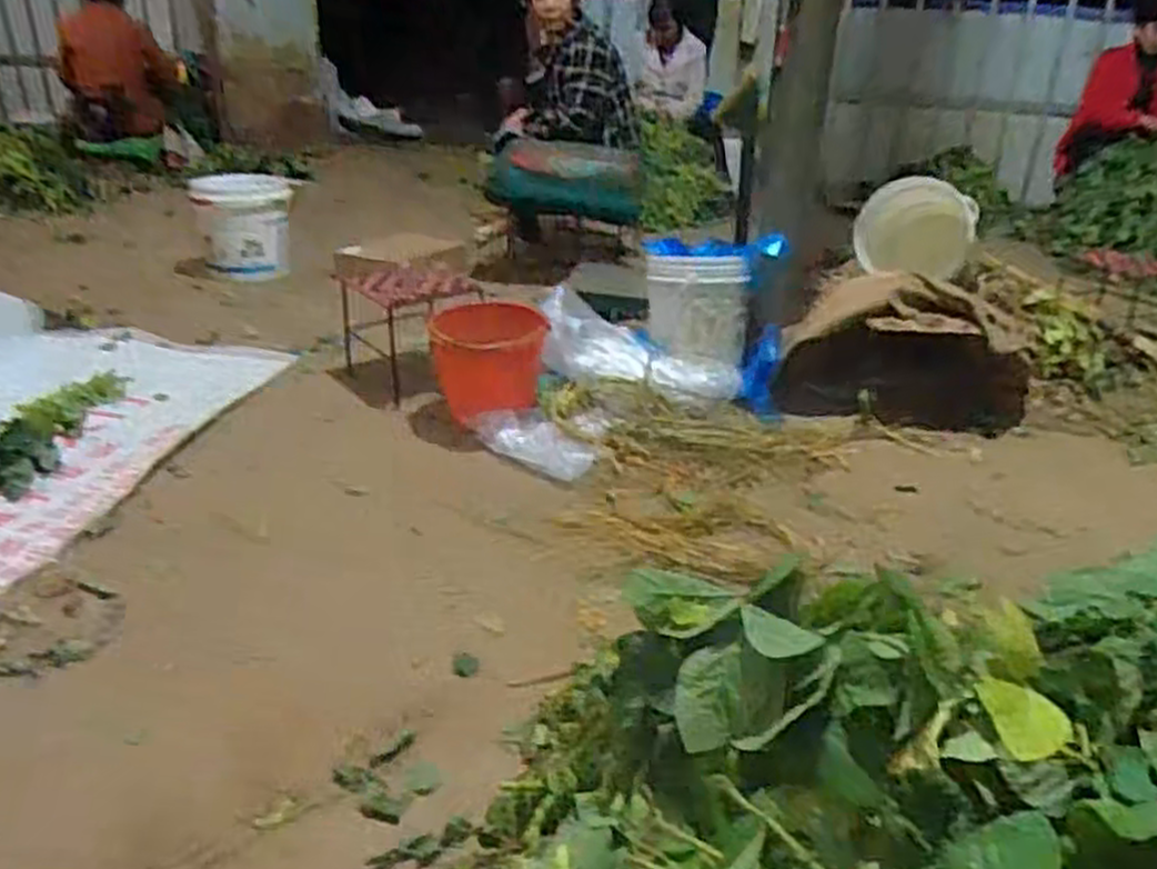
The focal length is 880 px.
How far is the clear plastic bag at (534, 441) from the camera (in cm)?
172.8
